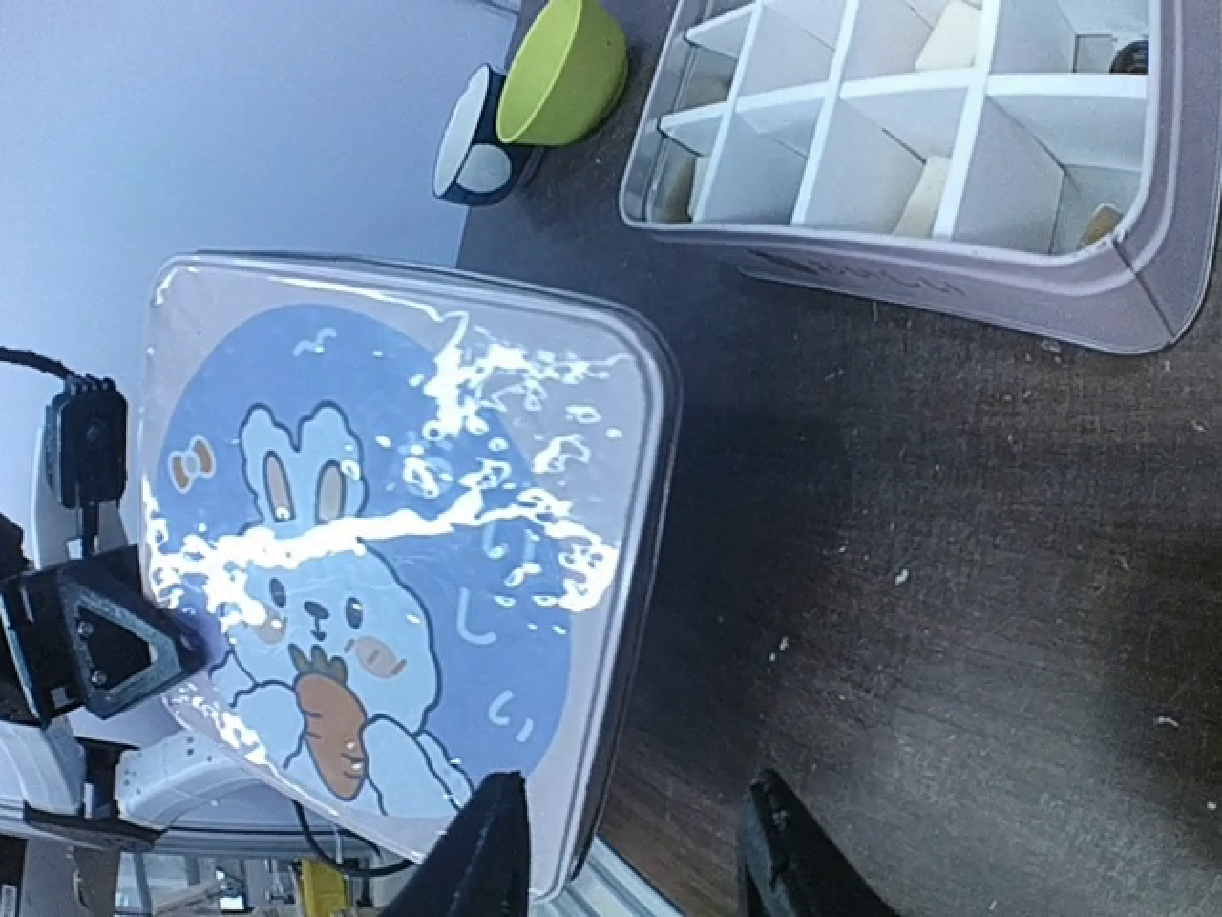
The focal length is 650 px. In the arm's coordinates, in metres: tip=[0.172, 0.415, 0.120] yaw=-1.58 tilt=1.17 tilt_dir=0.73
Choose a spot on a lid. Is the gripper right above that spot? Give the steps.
Lid: pixel (405, 467)
Spot straight below the gripper: (966, 724)
Gap right in the image ≈ -0.064 m
Gap up in the image ≈ 0.070 m
Image right, in the arm's axes = (cos(yaw), sin(yaw)) = (cos(-1.58), sin(-1.58)) = (-0.009, -1.000)
Image up, in the arm's axes = (-sin(yaw), cos(yaw)) = (1.000, -0.009)
Move = gap right × image right + gap up × image up = -0.064 × (-0.009, -1.000) + 0.070 × (1.000, -0.009) = (0.071, 0.063) m
New position = tip + move = (0.172, 0.415) + (0.071, 0.063) = (0.243, 0.478) m
Length of the move = √(0.071² + 0.063²) = 0.095 m
Lined up (within 0.02 m)? 0.095 ≥ 0.02, so no
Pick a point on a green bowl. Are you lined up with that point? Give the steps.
Green bowl: pixel (566, 81)
Spot straight below the gripper: (966, 724)
Gap right in the image ≈ -0.129 m
Gap up in the image ≈ 0.328 m
Image right, in the arm's axes = (cos(yaw), sin(yaw)) = (cos(-1.58), sin(-1.58)) = (-0.009, -1.000)
Image up, in the arm's axes = (-sin(yaw), cos(yaw)) = (1.000, -0.009)
Move = gap right × image right + gap up × image up = -0.129 × (-0.009, -1.000) + 0.328 × (1.000, -0.009) = (0.329, 0.126) m
New position = tip + move = (0.172, 0.415) + (0.329, 0.126) = (0.501, 0.541) m
Length of the move = √(0.329² + 0.126²) = 0.352 m
Lined up (within 0.02 m)? 0.352 ≥ 0.02, so no
